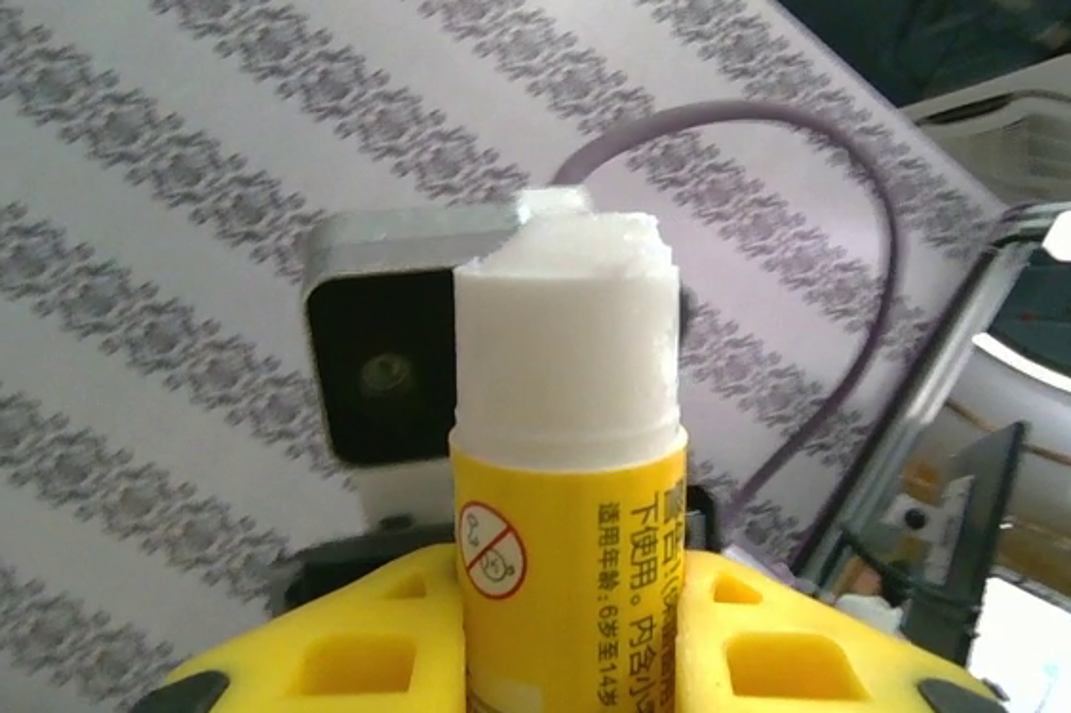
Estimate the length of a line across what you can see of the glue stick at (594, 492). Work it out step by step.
True size ≈ 2.4 cm
Opposite edges: (457, 492), (683, 492)
Size in pixels = 683 − 457 = 226 px
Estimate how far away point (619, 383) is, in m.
0.072
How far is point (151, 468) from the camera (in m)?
0.652
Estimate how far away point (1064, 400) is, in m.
4.027
